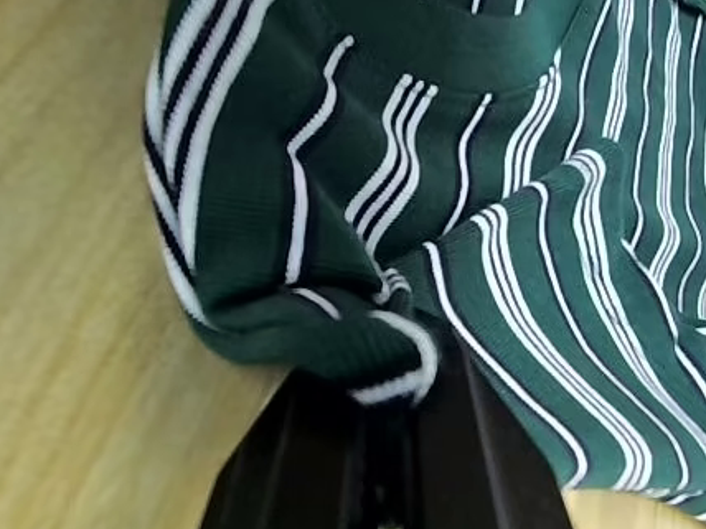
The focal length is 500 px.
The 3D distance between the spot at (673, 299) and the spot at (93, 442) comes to 19 cm.
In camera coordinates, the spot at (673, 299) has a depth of 18 cm.
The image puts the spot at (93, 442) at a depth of 9 cm.
